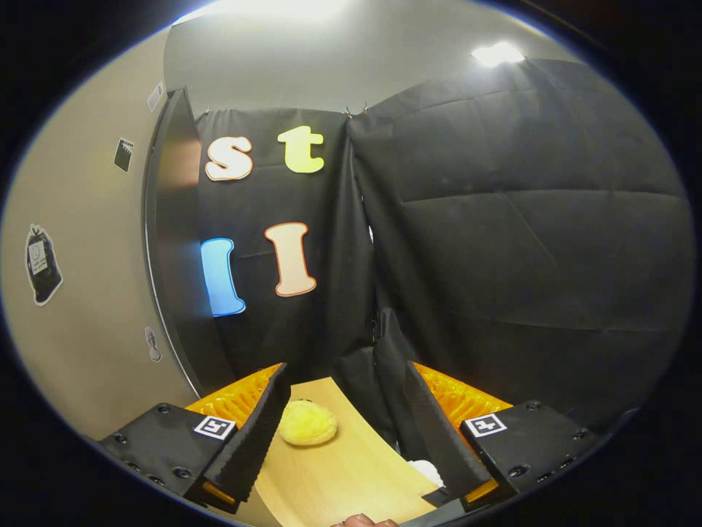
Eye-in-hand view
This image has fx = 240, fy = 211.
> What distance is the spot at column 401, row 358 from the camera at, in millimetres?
753
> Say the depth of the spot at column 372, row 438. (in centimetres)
44
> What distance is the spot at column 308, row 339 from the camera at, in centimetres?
86
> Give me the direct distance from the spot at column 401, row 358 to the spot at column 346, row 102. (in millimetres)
1313
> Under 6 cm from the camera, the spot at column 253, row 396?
no
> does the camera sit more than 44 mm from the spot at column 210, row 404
yes
